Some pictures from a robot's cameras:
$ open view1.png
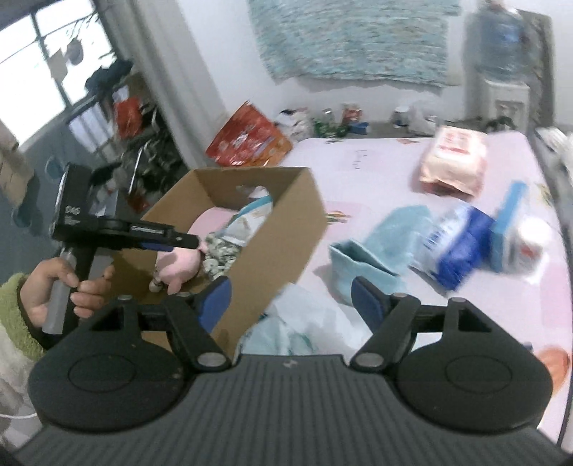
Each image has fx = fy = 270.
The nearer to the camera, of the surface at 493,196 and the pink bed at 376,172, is the surface at 493,196.
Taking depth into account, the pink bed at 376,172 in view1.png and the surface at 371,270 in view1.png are 34.6 centimetres apart.
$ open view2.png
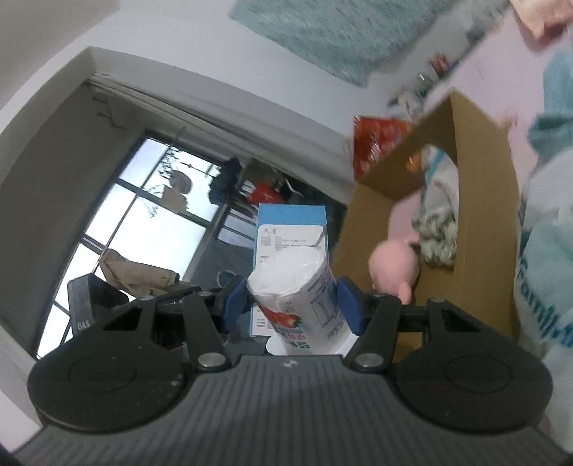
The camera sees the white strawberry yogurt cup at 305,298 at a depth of 11.4 centimetres.
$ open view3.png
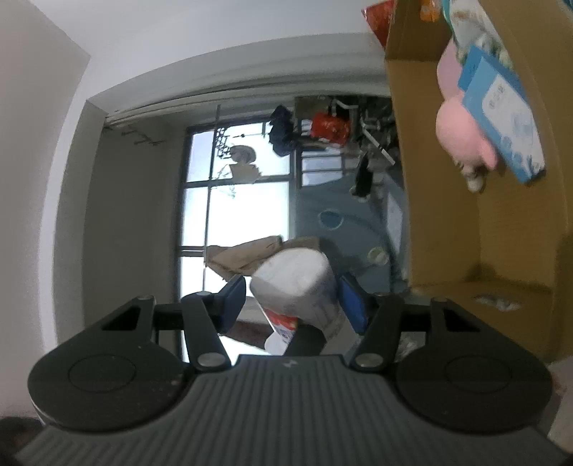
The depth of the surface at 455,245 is 34.0 centimetres.
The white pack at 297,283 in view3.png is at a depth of 11.7 centimetres.
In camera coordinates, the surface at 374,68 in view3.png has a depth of 138.8 centimetres.
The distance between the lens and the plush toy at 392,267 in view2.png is 38.4 centimetres.
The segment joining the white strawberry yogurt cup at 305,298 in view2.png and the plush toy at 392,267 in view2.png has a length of 31.2 centimetres.
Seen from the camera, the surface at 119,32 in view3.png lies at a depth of 156.5 centimetres.
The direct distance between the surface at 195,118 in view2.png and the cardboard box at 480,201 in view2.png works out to 192.7 centimetres.
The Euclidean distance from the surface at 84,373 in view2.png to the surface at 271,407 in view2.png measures 4.5 centimetres.
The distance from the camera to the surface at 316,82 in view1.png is 178.6 centimetres.
